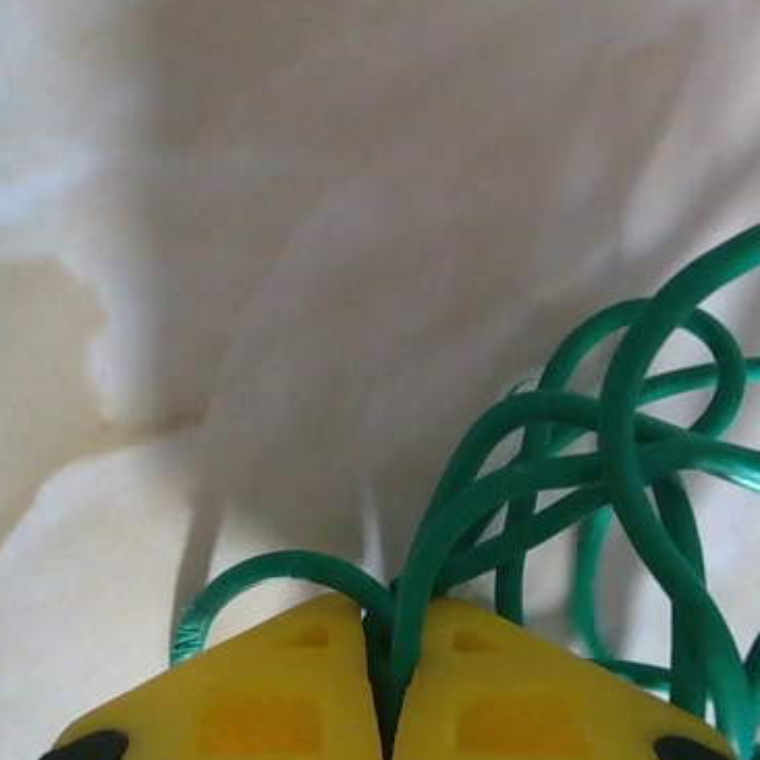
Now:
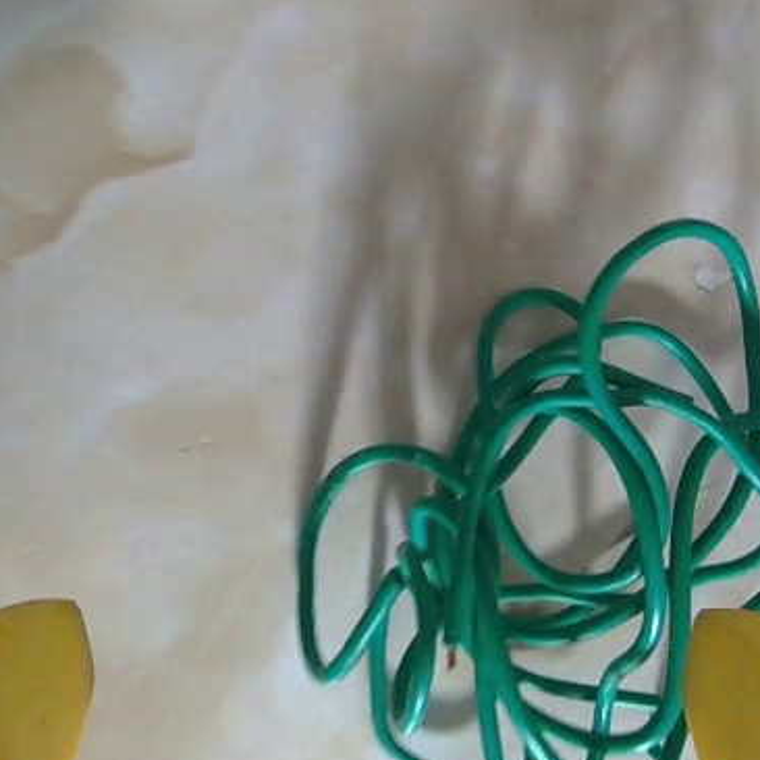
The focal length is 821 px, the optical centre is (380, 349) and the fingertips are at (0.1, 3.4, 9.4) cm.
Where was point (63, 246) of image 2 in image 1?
[5, 560]
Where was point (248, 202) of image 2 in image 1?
[286, 488]
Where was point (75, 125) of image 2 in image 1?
[27, 380]
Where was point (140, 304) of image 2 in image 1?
[122, 640]
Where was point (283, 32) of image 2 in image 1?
[348, 227]
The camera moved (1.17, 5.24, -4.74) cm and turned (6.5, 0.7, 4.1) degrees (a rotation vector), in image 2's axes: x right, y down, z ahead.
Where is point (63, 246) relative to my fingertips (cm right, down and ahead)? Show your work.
Same point in image 1: (5, 560)
Lens distortion: small
With the camera's turn undone = (5, 560) rotated by (-6.5, -0.7, -4.1) degrees = (-2, 693)
Disparity in y = 693 - 246 = 447 px
Pixels from centre = 693 - 349 = 344 px
Depth = (focal length * move down - pixels from centre * move ahead) / disparity = (821 * 5.24 - 344 * (-4.74)) / 447 = (4302.04 - (-1630.56)) / 447 = 5932.6 / 447 = 13.3 cm
Right of the camera = (x - centre x) * depth / focal length = (63 - 380) * 13.3 / 821 = -5.1 cm
Down from the camera = (y - centre y) * depth / focal length = (246 - 349) * 13.3 / 821 = -1.7 cm
Offset = (right, down, depth) - fingertips = (-5.1, -1.7, 13.3) - (0.1, 3.4, 9.4) = (-5.2, -5.1, 3.9) cm
Is that point where the fingertips would close? no
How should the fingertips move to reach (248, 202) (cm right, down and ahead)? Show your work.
Same point in image 1: (286, 488)
Lens distortion: small
With the camera's turn undone = (286, 488) rotated by (-6.5, -0.7, -4.1) degrees = (287, 593)
Disparity in y = 593 - 202 = 391 px
Pixels from centre = 593 - 349 = 244 px
Depth = (focal length * move down - pixels from centre * move ahead) / disparity = (821 * 5.24 - 244 * (-4.74)) / 391 = (4302.04 - (-1156.56)) / 391 = 5458.6 / 391 = 14.0 cm
Right of the camera = (x - centre x) * depth / focal length = (248 - 380) * 14.0 / 821 = -2.3 cm
Down from the camera = (y - centre y) * depth / focal length = (202 - 349) * 14.0 / 821 = -2.5 cm
Offset = (right, down, depth) - fingertips = (-2.3, -2.5, 14.0) - (0.1, 3.4, 9.4) = (-2.4, -5.9, 4.6) cm
Is that point where the fingertips would close? no
